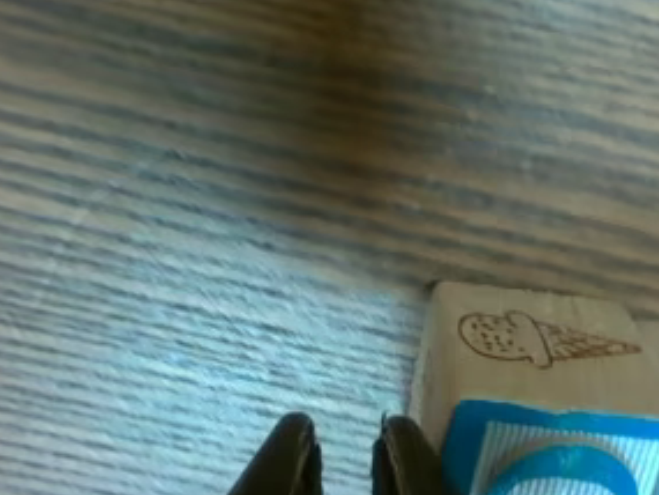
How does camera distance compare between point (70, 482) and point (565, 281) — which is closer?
point (565, 281)

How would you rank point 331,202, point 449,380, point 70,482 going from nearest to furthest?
1. point 449,380
2. point 331,202
3. point 70,482

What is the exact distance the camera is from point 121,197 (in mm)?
112

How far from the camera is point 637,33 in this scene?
99mm

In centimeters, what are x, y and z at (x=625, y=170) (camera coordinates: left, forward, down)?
(-4.3, 10.7, -1.1)

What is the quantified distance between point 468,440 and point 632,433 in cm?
1.9

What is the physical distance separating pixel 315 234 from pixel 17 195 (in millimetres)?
45

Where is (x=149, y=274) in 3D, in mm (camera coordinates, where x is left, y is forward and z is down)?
(28, 117, 4)

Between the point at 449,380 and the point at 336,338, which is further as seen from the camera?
the point at 336,338

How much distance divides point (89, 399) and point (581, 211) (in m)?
0.085

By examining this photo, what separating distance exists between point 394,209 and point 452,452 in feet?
0.121

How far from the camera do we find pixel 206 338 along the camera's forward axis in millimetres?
121

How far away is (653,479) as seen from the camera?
0.292 feet

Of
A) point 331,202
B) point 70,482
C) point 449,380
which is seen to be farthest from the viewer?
point 70,482

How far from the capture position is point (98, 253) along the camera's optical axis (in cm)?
11.6

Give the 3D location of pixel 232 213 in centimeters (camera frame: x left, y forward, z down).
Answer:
(1.4, 11.2, -0.5)

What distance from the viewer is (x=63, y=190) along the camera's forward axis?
4.41 inches

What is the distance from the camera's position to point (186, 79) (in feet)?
0.343

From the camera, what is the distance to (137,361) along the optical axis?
0.124 metres

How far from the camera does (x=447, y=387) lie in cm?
9.1
